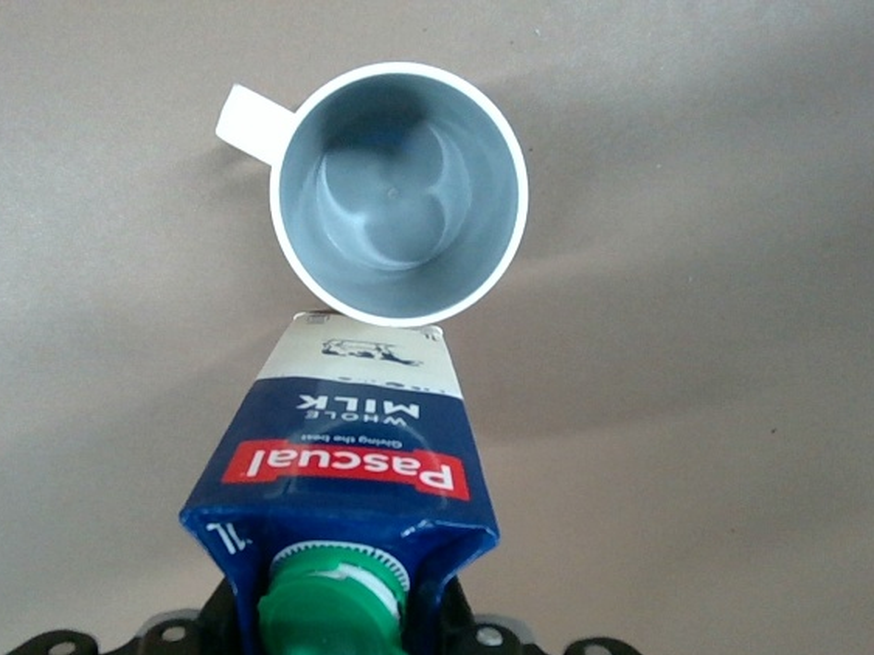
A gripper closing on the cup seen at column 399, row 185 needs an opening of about 3.1 inches.
